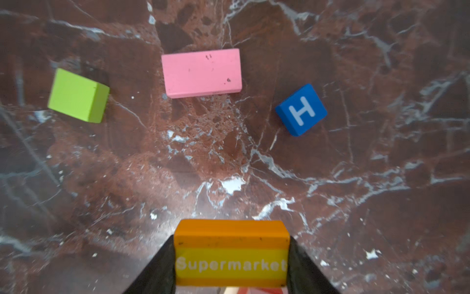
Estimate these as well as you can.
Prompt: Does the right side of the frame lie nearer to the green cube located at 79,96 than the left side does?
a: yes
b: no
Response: b

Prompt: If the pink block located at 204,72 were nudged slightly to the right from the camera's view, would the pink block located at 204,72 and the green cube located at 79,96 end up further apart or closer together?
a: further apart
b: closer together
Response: a

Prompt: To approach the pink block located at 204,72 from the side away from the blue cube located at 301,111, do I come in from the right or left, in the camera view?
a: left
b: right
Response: a

